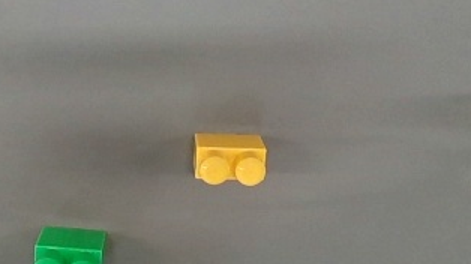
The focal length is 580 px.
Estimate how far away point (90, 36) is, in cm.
53.2
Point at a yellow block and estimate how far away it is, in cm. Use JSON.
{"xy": [222, 156], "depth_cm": 51.8}
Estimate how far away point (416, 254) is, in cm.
58.6
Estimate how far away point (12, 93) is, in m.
0.544
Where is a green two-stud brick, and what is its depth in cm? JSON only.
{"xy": [65, 251], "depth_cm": 54.1}
